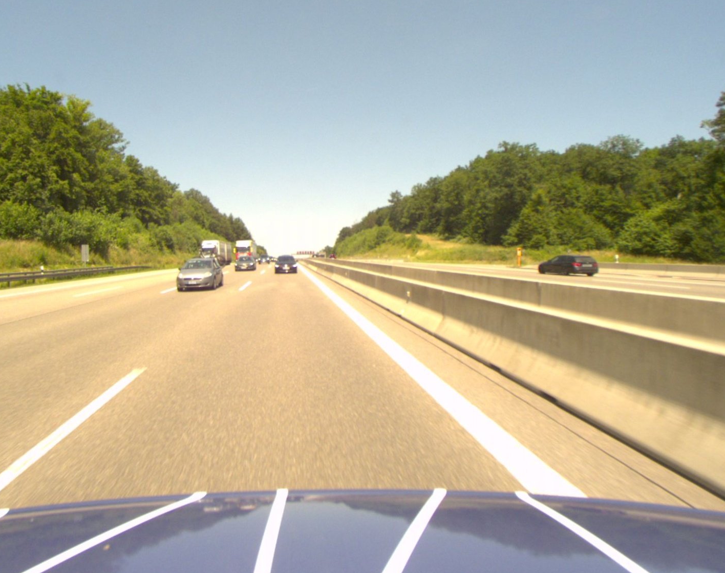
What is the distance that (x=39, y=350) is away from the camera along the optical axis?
7870 millimetres

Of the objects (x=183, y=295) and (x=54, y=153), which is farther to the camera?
(x=54, y=153)

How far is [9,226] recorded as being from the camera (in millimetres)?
38111

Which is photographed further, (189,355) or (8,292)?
(8,292)

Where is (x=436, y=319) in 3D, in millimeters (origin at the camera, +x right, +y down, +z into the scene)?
(1193, 578, 8810)

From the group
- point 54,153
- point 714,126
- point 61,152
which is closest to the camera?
point 61,152

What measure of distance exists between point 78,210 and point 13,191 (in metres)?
9.17

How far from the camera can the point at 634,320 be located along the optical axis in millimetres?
6987

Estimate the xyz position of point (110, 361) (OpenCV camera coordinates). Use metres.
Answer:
(-4.12, 1.23, 7.01)

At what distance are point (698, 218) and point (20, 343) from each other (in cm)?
6848

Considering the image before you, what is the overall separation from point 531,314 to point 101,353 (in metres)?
7.97

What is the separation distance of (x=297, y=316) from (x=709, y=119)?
71.9m

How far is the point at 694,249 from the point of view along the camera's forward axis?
60040mm

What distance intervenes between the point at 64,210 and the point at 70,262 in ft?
31.9

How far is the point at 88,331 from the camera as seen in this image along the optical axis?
32.6 feet

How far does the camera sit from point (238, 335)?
9.25 m

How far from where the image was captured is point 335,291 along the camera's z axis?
1944 centimetres

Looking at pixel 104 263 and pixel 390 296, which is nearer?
pixel 390 296

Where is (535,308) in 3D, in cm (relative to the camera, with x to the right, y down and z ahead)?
(305, 37, 940)

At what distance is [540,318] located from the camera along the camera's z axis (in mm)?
9148

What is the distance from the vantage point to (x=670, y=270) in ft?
109

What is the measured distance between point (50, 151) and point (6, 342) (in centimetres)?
4808

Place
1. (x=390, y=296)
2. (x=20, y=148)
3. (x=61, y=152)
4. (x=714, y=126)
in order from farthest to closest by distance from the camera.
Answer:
1. (x=714, y=126)
2. (x=61, y=152)
3. (x=20, y=148)
4. (x=390, y=296)
